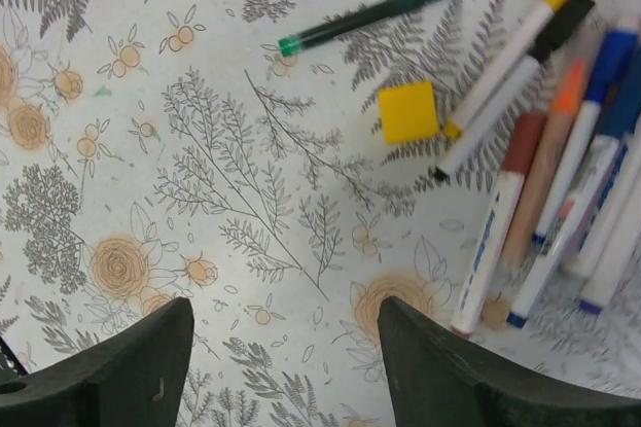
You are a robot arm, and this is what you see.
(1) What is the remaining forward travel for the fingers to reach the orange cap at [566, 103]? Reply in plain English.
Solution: About 111 millimetres, forward only.
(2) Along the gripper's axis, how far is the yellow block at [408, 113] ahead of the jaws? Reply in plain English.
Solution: 106 millimetres in the pointing direction.
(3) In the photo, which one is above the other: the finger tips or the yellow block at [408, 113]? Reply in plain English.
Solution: In the photo, the yellow block at [408, 113] is above the finger tips.
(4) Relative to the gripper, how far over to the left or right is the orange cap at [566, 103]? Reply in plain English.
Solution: 136 millimetres to the right, approximately.
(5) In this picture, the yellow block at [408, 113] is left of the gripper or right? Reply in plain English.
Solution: The yellow block at [408, 113]? right.
